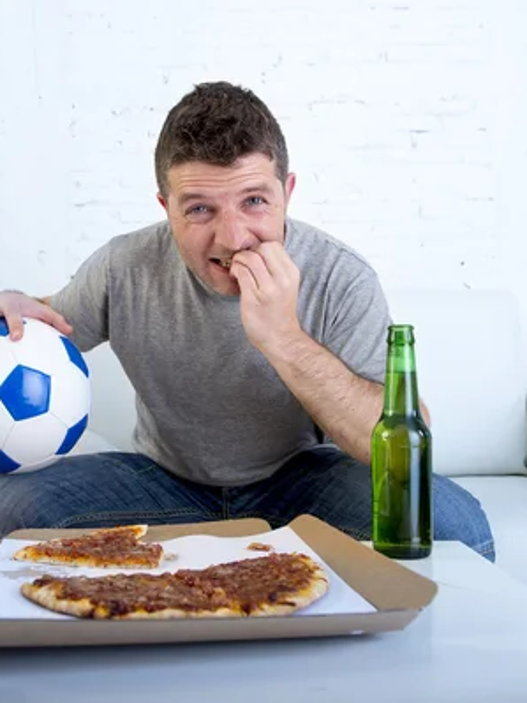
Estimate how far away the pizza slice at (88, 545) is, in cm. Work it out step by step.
Edges: (15, 552), (163, 551)
Actual span ≈ 18.0 cm
Apparent span = √((163 - 15)² + (552 - 551)²) = 148 px
Focal length ≈ 940 px
Distance from the camera = focal length · actual span / apparent span = 940 · 18.0 / 148 = 114.3 cm
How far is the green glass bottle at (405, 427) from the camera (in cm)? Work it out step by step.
Edges: (402, 323), (401, 559)
Actual span ≈ 29.8 cm
Apparent span = √((402 - 401)² + (559 - 323)²) = 236 px
Distance from the camera = focal length · actual span / apparent span = 940 · 29.8 / 236 = 118.7 cm
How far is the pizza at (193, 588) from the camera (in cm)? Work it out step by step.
Edges: (20, 592), (327, 582)
Actual span ≈ 29.5 cm
Apparent span = √((327 - 20)² + (592 - 582)²) = 307 px
Distance from the camera = focal length · actual span / apparent span = 940 · 29.5 / 307 = 90.3 cm
